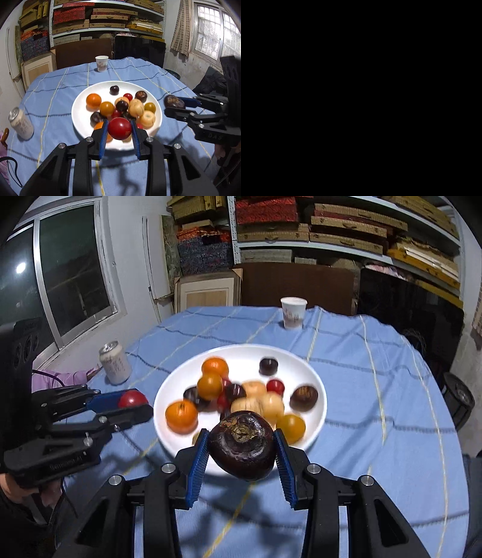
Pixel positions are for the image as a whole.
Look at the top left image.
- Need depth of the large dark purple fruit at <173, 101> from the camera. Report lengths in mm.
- 138 mm
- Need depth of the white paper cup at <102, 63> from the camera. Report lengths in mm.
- 472 mm
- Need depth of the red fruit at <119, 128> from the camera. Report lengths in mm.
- 100 mm
